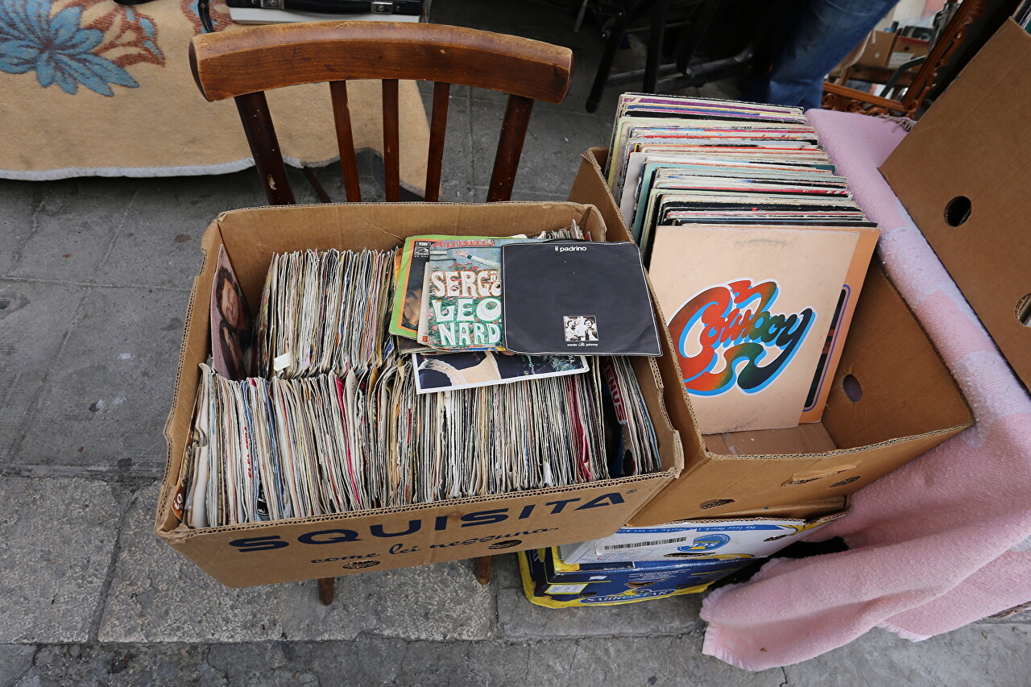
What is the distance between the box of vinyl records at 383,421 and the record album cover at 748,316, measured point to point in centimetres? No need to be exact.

51

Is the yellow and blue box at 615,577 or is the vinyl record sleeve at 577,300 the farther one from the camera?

yellow and blue box

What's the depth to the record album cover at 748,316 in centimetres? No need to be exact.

93

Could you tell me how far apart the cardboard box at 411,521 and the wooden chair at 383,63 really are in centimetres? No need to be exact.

53

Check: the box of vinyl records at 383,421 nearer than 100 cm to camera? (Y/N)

Y

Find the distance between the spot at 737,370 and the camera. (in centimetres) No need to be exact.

97

